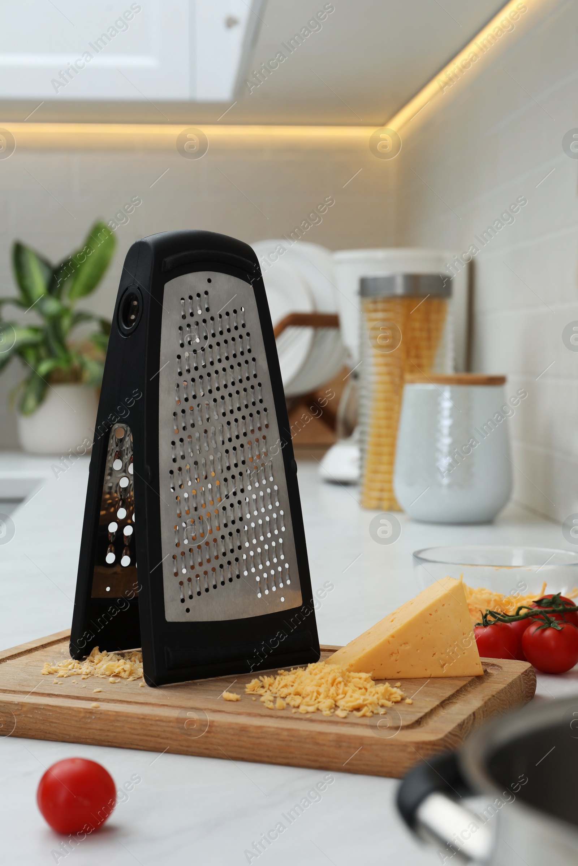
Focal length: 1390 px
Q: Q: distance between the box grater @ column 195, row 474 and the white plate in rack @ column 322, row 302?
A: approx 109.3 cm
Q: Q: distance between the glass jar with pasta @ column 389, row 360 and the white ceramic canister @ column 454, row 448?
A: approx 15.4 cm
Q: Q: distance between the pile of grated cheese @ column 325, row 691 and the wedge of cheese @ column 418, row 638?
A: approx 7.0 cm
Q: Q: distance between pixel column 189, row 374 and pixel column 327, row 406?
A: approx 126.3 cm
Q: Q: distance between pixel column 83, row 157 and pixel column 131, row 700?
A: approx 149.4 cm
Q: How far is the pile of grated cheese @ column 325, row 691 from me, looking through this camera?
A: I'd say 80.8 cm.
